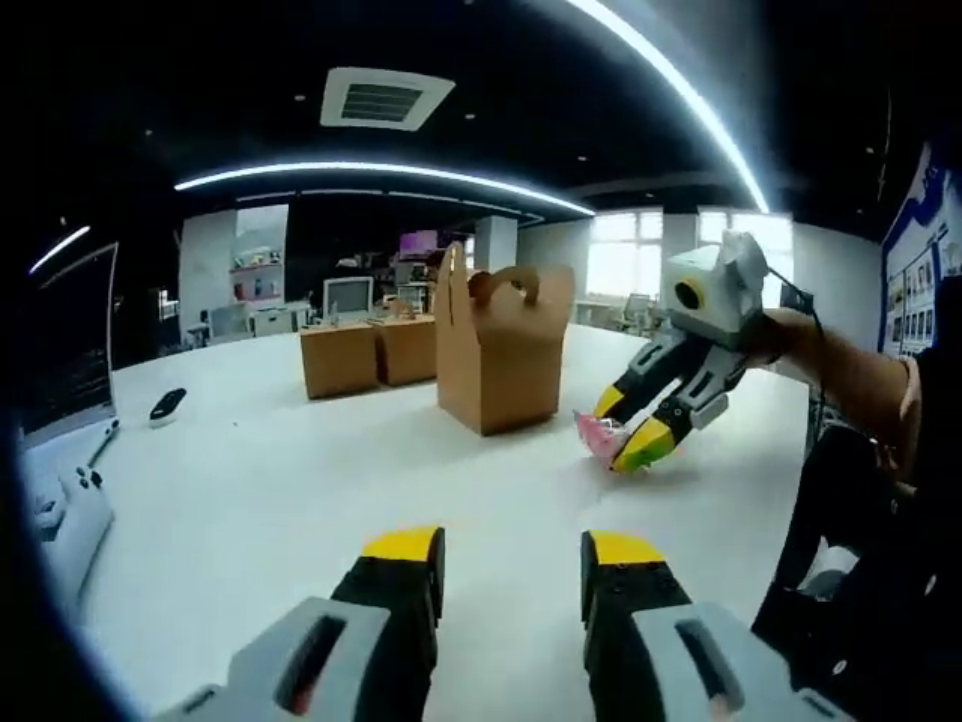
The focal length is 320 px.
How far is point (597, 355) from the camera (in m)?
0.661
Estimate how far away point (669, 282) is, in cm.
21.2
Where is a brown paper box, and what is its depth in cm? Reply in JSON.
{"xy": [499, 337], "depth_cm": 27.0}
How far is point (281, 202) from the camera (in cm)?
334.0
